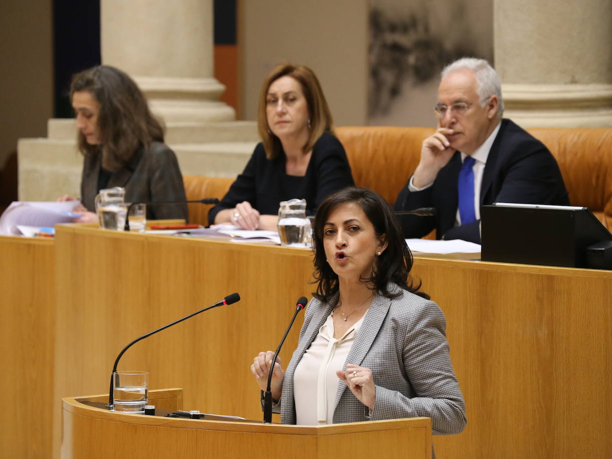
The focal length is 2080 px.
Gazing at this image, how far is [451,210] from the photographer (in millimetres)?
7354

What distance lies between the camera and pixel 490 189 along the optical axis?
7.13 meters

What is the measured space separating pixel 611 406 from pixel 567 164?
316 cm

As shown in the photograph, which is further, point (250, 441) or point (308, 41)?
point (308, 41)

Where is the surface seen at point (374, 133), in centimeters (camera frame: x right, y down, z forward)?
(31, -44, 951)

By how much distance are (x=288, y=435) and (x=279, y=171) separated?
4.28m

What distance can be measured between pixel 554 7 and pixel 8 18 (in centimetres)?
1300

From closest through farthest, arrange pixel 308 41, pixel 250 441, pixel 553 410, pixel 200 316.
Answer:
pixel 250 441
pixel 553 410
pixel 200 316
pixel 308 41

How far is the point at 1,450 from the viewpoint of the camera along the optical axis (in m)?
8.29

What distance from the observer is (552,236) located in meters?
5.22

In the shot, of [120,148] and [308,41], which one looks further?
[308,41]

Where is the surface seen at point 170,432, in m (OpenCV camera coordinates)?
(-0.28, 0.42, 4.26)

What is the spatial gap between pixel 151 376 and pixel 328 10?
11125 millimetres

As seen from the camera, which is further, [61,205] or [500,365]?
[61,205]

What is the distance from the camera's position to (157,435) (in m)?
4.29

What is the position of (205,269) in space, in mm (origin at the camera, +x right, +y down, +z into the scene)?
(-326, 129, 6728)

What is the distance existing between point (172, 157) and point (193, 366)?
210 cm

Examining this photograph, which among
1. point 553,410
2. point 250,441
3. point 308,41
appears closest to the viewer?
point 250,441

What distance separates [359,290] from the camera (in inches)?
191

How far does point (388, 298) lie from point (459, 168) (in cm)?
271

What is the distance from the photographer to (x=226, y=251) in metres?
6.61

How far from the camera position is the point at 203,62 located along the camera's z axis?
13.7m

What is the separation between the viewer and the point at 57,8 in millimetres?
21914
